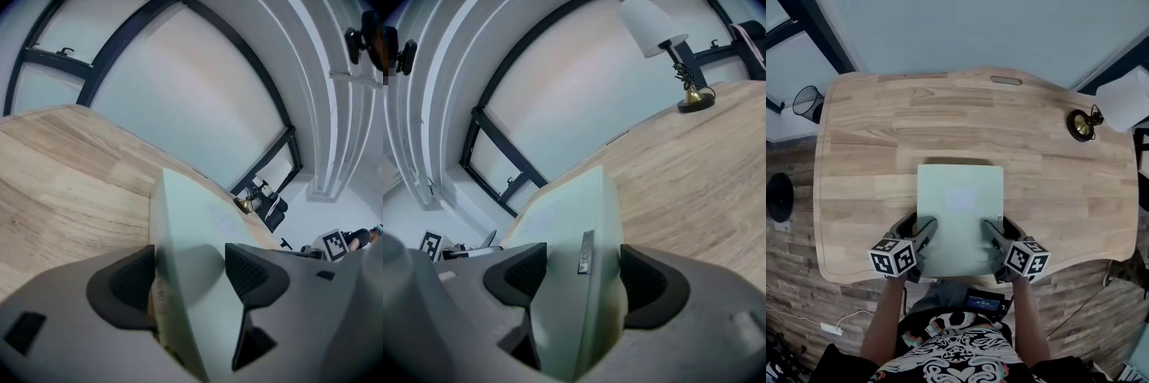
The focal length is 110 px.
The spot at pixel (506,211) lies at roughly 63.4 inches from the camera.
The actual distance between the spot at pixel (652,157) and the spot at pixel (659,98) is close to 31.3 inches.
Comparing how far the spot at pixel (659,98) and the spot at pixel (652,157) are from the camera, the farther is the spot at pixel (659,98).
